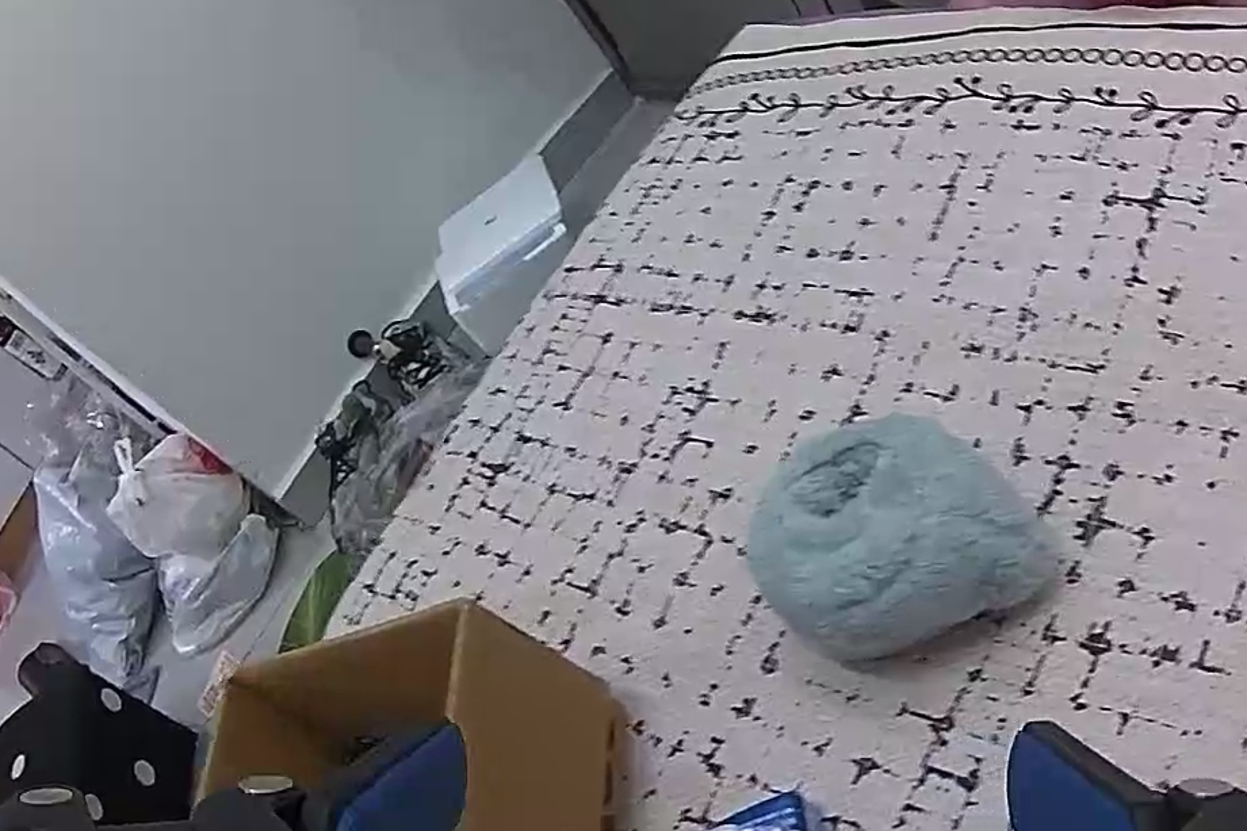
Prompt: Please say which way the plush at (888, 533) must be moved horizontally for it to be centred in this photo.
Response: left

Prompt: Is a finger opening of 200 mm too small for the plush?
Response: no

